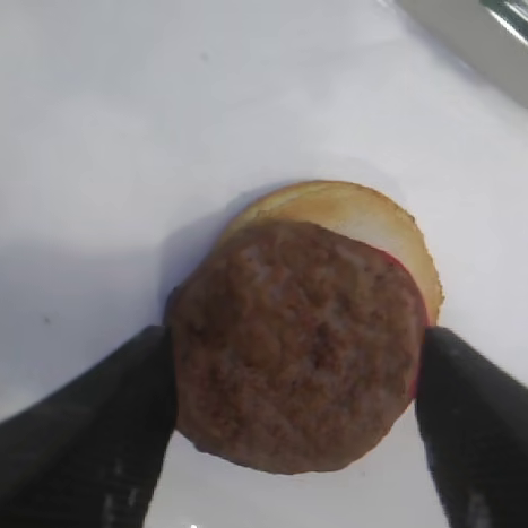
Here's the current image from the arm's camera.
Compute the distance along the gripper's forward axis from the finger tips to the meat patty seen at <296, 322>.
4.6 centimeters

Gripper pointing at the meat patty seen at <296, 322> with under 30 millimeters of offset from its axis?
Yep

